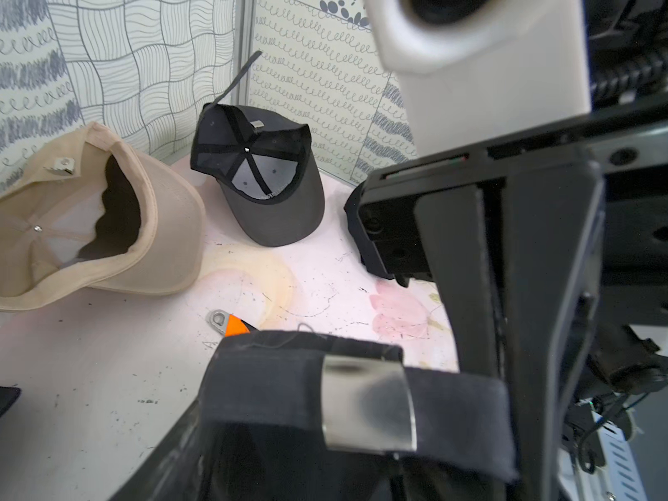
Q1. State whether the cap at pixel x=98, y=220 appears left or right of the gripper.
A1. Left!

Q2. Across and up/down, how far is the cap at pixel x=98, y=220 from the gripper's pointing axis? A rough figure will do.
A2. The gripper should go 12 inches left and 3 inches down.

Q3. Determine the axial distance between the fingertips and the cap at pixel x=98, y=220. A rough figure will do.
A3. 12 inches or so.

